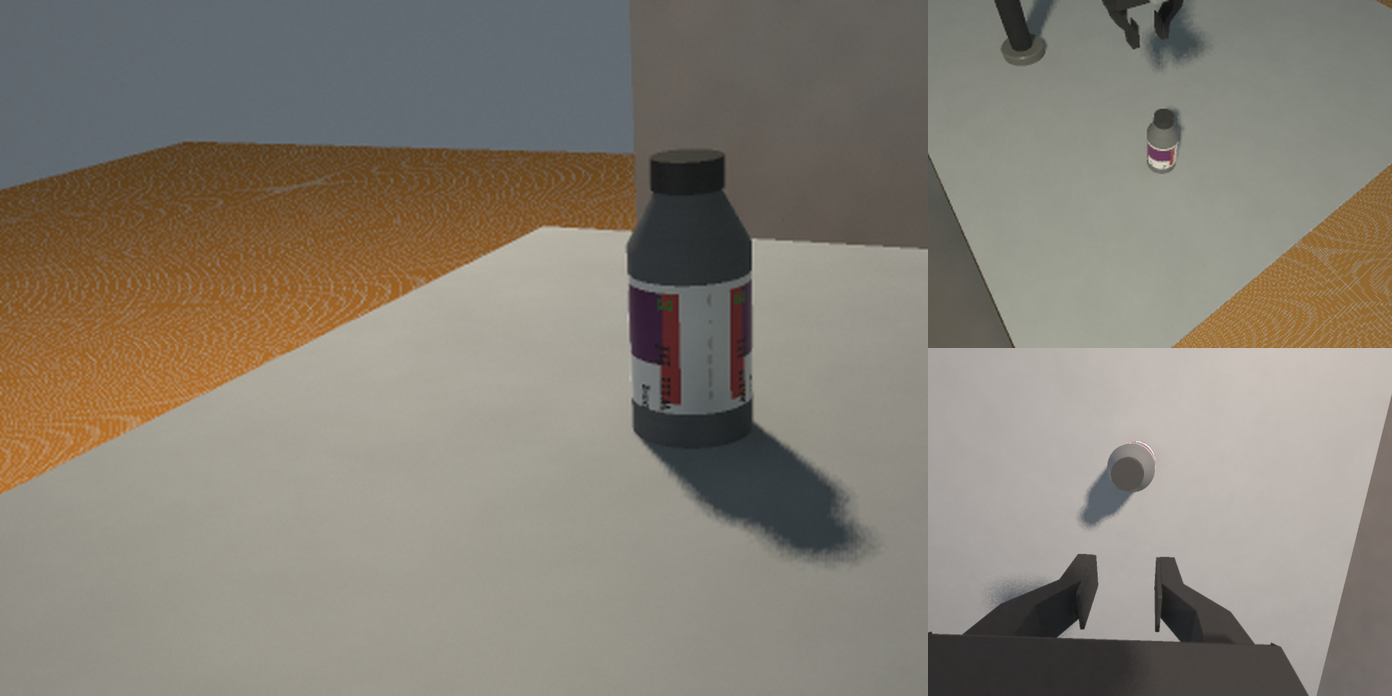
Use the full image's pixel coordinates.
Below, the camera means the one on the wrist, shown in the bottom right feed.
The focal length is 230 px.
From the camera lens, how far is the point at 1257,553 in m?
0.377

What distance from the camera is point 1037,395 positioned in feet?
0.938

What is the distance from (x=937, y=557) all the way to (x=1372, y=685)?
3.253 ft

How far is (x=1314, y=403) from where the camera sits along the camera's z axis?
0.298 metres

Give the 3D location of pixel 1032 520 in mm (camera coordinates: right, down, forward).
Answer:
(-200, -2, 348)

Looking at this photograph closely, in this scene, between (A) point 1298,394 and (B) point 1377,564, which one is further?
(B) point 1377,564

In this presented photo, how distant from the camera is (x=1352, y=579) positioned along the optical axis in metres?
0.629

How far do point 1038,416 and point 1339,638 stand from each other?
92.3 centimetres

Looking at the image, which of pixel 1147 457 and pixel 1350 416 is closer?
pixel 1147 457

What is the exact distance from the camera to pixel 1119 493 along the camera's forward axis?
0.336m

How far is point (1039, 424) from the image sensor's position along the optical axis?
0.979 feet

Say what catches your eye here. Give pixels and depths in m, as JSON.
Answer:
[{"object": "bottle", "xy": [1131, 468], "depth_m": 0.207}]

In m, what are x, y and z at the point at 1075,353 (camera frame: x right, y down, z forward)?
(-0.102, -0.201, 0.271)

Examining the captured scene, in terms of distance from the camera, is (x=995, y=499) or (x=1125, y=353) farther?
(x=995, y=499)

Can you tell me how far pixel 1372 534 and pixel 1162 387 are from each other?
23.46 inches

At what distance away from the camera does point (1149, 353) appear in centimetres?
27.3

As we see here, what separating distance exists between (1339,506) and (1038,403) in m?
0.440

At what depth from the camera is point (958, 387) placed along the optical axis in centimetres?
28.0
